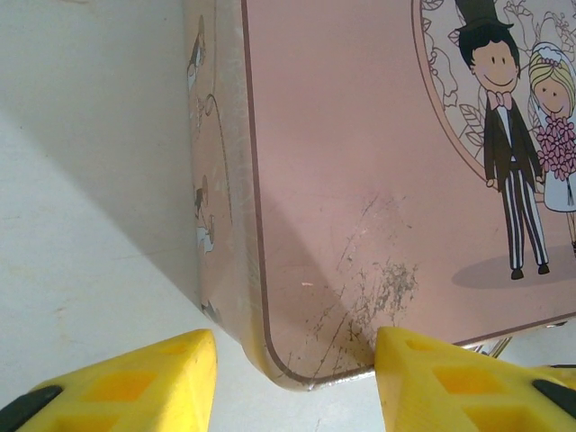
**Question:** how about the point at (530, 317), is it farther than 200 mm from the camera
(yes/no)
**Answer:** no

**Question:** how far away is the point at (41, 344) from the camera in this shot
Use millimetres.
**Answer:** Roughly 133 mm from the viewpoint.

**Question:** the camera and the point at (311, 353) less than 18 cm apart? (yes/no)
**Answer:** yes

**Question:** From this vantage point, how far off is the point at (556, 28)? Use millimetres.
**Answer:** I'd say 147 mm.

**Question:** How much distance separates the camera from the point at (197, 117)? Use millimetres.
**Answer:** Roughly 144 mm.

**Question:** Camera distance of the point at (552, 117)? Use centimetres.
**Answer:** Maybe 14.0 cm.

